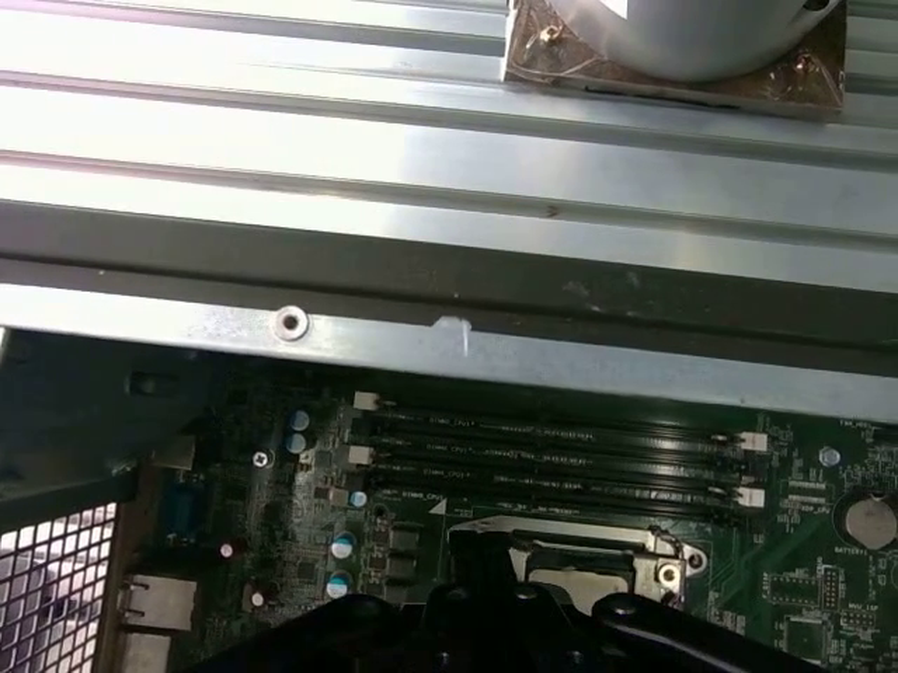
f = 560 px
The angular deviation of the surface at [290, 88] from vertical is 90 degrees.
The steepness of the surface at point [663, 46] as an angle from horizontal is 77 degrees.
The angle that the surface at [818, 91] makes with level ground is 5 degrees.
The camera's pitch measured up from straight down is 7 degrees.
